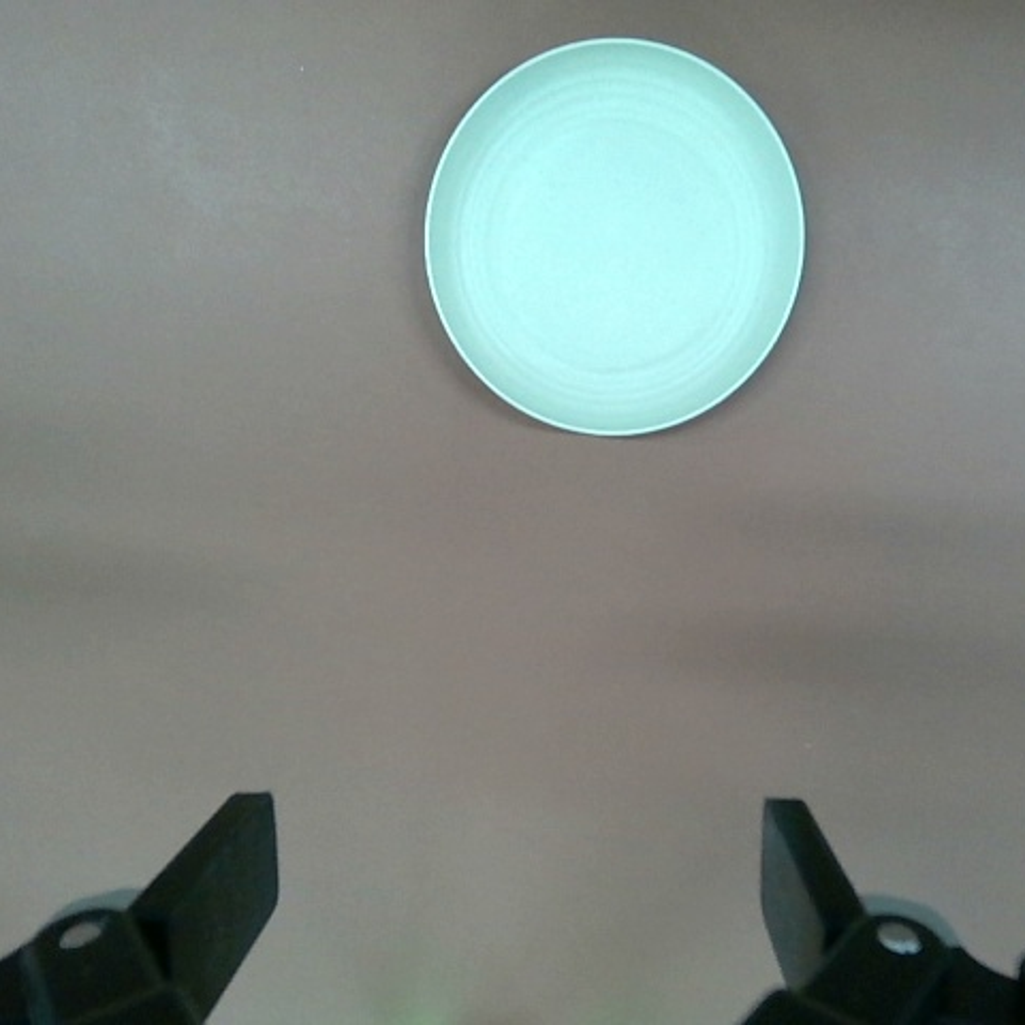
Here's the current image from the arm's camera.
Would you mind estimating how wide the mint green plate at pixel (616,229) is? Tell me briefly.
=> roughly 0.223 meters
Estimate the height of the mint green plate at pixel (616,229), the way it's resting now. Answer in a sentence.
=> Its top is 0.021 meters up.
